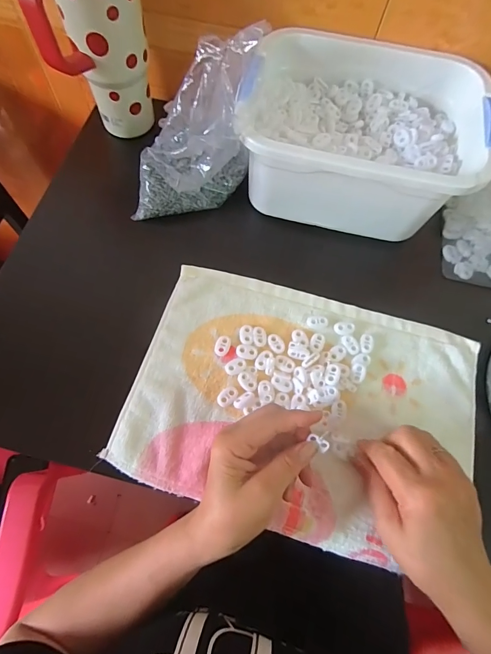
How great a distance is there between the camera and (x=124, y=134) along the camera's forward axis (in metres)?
0.480

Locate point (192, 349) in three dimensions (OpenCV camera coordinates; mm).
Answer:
(-56, 24, 375)

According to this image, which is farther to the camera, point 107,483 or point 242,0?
point 107,483

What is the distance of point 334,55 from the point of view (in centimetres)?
41.3

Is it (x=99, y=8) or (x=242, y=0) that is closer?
(x=99, y=8)

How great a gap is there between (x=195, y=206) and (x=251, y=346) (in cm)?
19.2

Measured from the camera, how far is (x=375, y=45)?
0.403 m

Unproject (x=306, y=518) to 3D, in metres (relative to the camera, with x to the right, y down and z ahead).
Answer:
(0.054, 0.171, 0.325)

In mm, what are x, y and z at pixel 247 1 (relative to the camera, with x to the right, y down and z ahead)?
(2, -365, 395)

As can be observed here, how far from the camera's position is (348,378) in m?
0.370

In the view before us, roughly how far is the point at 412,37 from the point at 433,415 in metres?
0.405

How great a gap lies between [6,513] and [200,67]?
66.0 centimetres

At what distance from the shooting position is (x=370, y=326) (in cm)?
39.7

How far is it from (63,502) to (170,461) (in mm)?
826

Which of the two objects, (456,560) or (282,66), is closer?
(456,560)

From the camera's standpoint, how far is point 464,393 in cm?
37.5

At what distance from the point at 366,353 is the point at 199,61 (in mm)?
344

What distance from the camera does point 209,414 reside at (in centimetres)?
35.2

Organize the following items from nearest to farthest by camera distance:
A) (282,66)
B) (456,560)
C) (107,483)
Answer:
(456,560), (282,66), (107,483)

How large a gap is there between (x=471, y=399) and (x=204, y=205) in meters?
0.365

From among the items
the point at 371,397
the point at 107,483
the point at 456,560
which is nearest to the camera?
the point at 456,560

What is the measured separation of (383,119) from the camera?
0.413 meters

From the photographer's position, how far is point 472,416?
1.213ft
